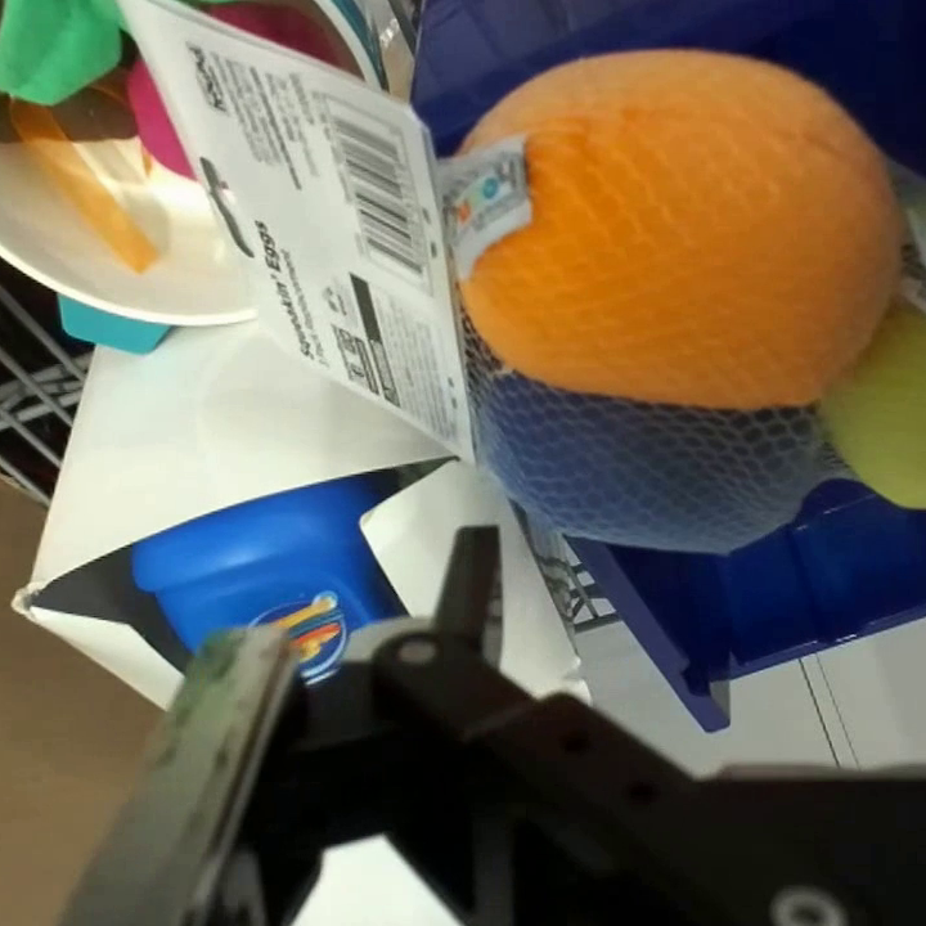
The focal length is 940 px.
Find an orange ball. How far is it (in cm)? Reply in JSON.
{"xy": [687, 287], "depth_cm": 15.1}
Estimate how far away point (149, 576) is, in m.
0.264
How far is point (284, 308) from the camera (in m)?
0.233
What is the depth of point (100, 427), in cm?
29.4
